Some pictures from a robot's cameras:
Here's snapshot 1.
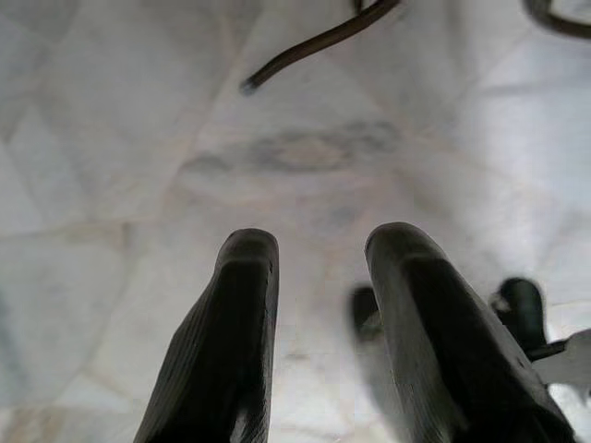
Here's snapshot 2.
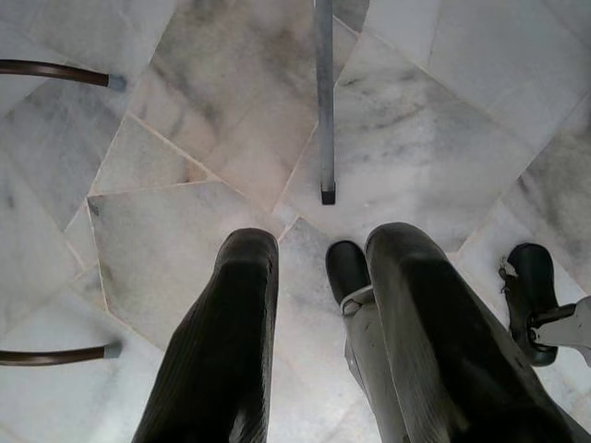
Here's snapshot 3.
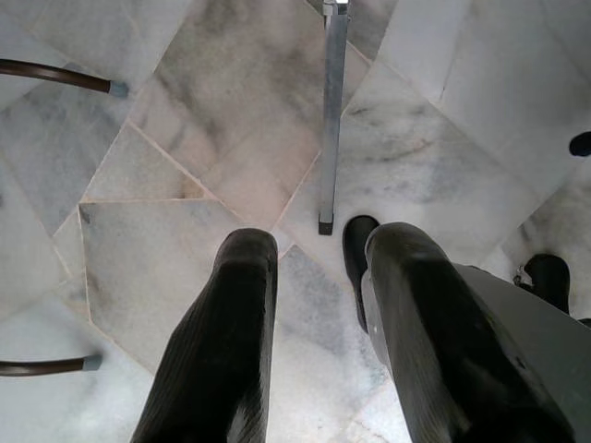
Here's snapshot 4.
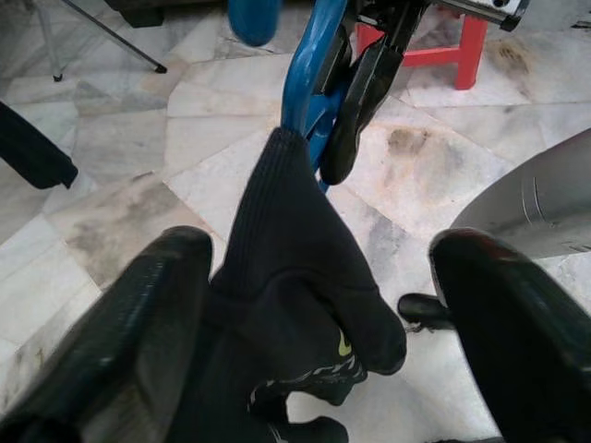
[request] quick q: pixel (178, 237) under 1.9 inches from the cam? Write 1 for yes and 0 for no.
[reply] 0
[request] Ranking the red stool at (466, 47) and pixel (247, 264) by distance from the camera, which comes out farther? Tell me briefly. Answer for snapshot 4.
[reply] The red stool at (466, 47) is farther.
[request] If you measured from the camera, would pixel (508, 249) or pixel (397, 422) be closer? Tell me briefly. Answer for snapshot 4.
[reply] That's pixel (508, 249).
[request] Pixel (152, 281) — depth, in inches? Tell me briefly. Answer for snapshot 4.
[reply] Looks like 2.7 inches.
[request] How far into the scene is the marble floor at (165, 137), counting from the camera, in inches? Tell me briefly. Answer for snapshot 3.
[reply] I'd say 24.9 inches.
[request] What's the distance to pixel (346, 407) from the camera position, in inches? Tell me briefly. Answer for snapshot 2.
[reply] About 25.2 inches.
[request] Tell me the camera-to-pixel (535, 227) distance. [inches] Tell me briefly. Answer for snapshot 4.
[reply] 12.0 inches.
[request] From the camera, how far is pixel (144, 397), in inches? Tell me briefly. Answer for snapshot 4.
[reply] It's roughly 2.5 inches from the lens.
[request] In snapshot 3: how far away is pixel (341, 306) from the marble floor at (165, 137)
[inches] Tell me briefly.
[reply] Around 16.3 inches, point to point.
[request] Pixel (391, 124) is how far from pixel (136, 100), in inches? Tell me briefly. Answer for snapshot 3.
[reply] Looks like 17.2 inches.
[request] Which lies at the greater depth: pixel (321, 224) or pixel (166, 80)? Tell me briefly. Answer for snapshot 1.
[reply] It would be pixel (166, 80).
